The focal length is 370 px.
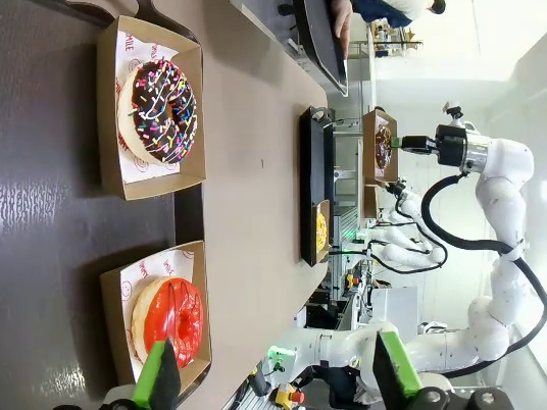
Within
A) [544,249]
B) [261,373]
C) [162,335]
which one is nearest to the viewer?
[162,335]

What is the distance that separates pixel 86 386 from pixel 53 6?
0.300m

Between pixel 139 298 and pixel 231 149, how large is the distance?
0.285 metres

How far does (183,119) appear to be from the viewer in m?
0.322

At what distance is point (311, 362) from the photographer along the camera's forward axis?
1040 millimetres

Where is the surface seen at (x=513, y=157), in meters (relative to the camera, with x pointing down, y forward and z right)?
(-0.113, 0.709, 0.540)

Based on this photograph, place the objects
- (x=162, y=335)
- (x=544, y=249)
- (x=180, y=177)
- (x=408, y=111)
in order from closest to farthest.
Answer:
(x=162, y=335) → (x=180, y=177) → (x=544, y=249) → (x=408, y=111)

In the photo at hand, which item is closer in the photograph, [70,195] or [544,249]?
[70,195]

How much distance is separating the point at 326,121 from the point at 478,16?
3829 mm

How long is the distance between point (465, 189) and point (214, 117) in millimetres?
4238

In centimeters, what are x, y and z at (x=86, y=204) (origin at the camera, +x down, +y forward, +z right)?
(-0.2, 26.9, -14.9)

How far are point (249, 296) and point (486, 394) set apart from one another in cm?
53.7

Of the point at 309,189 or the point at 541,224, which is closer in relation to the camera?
the point at 309,189

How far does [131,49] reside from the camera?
0.952 ft

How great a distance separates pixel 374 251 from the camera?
247.1 cm

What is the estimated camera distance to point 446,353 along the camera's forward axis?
83.9cm

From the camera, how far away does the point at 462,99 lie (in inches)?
146.62

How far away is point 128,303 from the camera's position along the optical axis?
0.992ft

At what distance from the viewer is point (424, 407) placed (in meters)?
0.083

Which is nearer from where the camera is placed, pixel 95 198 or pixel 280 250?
pixel 95 198

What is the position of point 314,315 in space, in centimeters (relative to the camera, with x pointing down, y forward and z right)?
(87.9, 283.9, 32.7)

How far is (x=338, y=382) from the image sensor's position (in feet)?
10.355

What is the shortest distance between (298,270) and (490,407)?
0.819 meters
